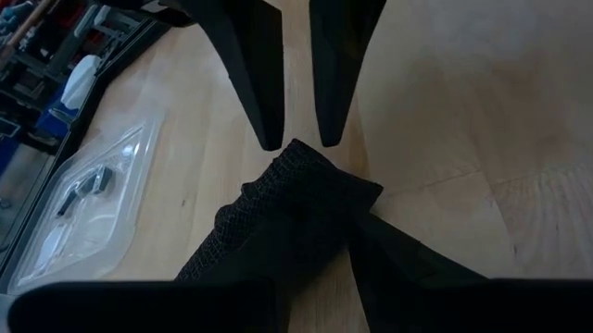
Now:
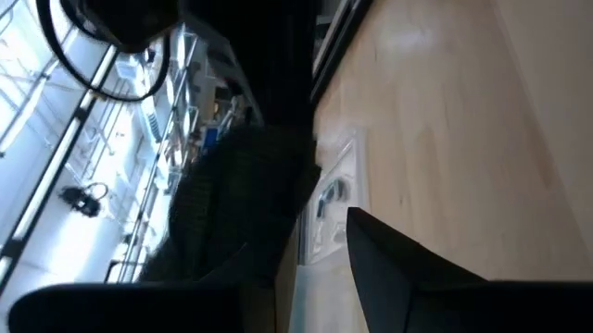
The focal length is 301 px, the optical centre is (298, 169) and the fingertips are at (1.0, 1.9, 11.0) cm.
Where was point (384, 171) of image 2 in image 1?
[171, 163]
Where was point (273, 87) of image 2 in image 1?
out of view
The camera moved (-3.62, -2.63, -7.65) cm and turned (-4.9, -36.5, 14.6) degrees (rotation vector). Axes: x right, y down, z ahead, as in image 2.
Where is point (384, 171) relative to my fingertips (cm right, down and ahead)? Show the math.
Same point in image 1: (171, 163)
Lens distortion: small
Corrected for the turn = (171, 163) rotated by (4.9, 36.5, -14.6) degrees = (368, 144)
Disparity in y = 144 - 171 = -27 px
Pixels from centre = 144 - 169 = -25 px
Depth = (focal length × move down - pixels from centre × move ahead) / disparity = (301 × (-2.63) - (-25) × (-7.65)) / (-27) = (-791.63 - 191.25) / (-27) = -982.88 / (-27) = 36.4 cm
Right of the camera = (x - centre x) × depth / focal length = (384 - 298) × 36.4 / 301 = 10.4 cm
Down from the camera = (y - centre y) × depth / focal length = (171 - 169) × 36.4 / 301 = 0.2 cm
Offset = (right, down, depth) - fingertips = (10.4, 0.2, 36.4) - (1.0, 1.9, 11.0) = (9.4, -1.7, 25.4) cm
If I closed now, would that point be between the fingertips? no
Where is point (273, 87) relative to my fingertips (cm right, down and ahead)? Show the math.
Same point in image 1: out of view, so can't triangulate
Depth by eye ≈ 12.9 cm
Right of the camera = (x - centre x) × depth / focal length = (273 - 298) × 12.9 / 301 = -1.1 cm
Down from the camera = (y - centre y) × depth / focal length = (87 - 169) × 12.9 / 301 = -3.5 cm
Offset = (right, down, depth) - fingertips = (-1.1, -3.5, 12.9) - (1.0, 1.9, 11.0) = (-2.1, -5.4, 1.9) cm
If I closed now, would that point be between the fingertips? no
